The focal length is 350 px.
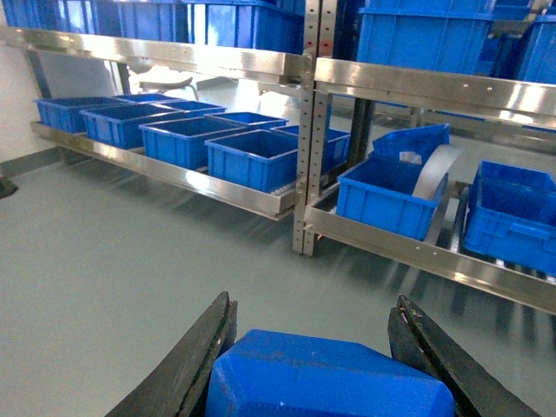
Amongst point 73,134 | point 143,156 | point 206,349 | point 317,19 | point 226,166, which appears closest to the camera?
point 206,349

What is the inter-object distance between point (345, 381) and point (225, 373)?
2.4 cm

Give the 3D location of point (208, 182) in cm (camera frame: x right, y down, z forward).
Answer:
(-36.0, -16.3, 164.4)

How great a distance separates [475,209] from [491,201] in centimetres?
39.1

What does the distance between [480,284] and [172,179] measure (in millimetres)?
1415

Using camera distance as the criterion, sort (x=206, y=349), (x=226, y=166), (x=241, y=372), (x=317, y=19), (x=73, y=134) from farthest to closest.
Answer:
(x=73, y=134)
(x=226, y=166)
(x=317, y=19)
(x=206, y=349)
(x=241, y=372)

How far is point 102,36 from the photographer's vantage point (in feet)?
5.220

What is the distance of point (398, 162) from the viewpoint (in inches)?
65.35

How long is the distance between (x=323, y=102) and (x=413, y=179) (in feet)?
2.027

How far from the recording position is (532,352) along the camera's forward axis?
129.4 cm

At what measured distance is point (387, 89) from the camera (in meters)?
1.044

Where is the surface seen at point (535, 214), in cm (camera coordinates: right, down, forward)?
(103.8, -1.5, 144.4)

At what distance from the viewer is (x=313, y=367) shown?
6.8 cm

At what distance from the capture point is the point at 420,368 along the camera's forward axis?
8.5 cm

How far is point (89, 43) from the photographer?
5.456ft

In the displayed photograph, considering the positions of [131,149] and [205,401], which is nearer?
[205,401]

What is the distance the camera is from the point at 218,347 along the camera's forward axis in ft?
0.319

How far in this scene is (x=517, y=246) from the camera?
1160mm

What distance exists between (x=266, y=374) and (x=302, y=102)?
51.15 inches

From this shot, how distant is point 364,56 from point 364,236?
622 mm

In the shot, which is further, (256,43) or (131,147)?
(131,147)

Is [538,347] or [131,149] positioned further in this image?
[131,149]

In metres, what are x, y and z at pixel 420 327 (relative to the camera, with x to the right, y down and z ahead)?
(0.036, 0.030, 0.093)
